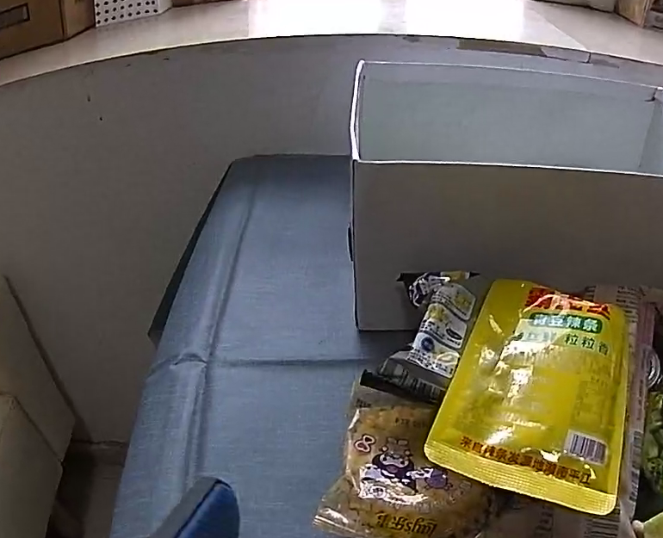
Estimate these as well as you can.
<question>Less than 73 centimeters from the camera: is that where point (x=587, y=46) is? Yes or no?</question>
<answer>Yes</answer>
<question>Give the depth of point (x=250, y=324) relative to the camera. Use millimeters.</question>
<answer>356 millimeters</answer>
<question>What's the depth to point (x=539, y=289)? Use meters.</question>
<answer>0.268 meters</answer>
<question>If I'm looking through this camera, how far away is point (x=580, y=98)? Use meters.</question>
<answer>0.432 meters</answer>
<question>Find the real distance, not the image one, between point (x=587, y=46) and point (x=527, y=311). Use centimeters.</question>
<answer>39.6 centimeters</answer>
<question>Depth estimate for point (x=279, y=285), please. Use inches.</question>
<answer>15.3 inches</answer>
